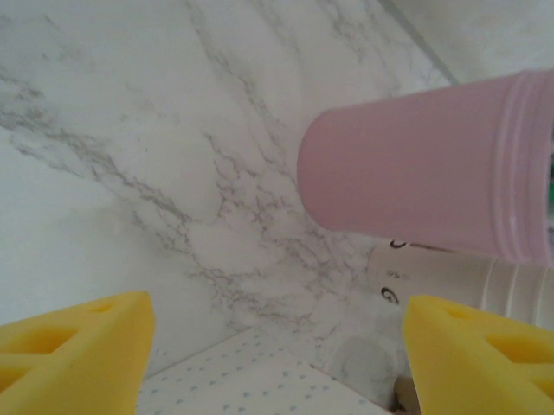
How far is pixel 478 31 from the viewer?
1.199ft

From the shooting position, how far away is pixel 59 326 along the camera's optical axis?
71 mm

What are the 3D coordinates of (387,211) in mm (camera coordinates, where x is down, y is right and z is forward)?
(3, 72, 217)

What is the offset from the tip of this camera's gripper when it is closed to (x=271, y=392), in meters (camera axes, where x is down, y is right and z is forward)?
(0.068, -0.003, 0.080)

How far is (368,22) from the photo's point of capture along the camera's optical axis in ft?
1.009

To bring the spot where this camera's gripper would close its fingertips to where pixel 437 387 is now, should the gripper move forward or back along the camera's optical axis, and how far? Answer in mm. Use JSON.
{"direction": "back", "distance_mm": 18}

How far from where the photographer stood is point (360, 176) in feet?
0.732

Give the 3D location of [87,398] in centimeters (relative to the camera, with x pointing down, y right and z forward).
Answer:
(3.8, -3.7, 6.5)

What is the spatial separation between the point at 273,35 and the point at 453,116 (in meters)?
0.134

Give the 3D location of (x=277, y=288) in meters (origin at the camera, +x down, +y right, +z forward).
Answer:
(0.063, 0.002, 0.259)

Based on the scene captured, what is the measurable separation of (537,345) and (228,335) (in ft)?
0.645

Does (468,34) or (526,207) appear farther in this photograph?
(468,34)

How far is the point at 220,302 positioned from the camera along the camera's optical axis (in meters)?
0.227

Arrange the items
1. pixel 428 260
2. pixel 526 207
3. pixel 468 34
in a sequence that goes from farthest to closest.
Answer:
pixel 468 34, pixel 428 260, pixel 526 207

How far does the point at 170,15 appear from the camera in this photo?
19.1 centimetres

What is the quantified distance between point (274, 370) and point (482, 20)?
1.285 feet

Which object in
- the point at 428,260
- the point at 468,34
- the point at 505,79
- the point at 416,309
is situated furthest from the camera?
the point at 468,34

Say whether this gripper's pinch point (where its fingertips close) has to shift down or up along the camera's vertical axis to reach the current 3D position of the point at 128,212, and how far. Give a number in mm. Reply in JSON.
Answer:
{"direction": "up", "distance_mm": 27}

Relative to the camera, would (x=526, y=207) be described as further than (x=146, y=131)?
No

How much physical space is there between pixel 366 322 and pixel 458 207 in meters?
0.200

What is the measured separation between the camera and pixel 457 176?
175mm

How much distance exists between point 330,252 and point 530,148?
0.173m

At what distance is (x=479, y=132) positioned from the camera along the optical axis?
0.553ft

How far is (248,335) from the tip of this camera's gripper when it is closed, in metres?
0.154

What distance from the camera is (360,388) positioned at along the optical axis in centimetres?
34.3

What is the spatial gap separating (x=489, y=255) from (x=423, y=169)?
0.065 meters
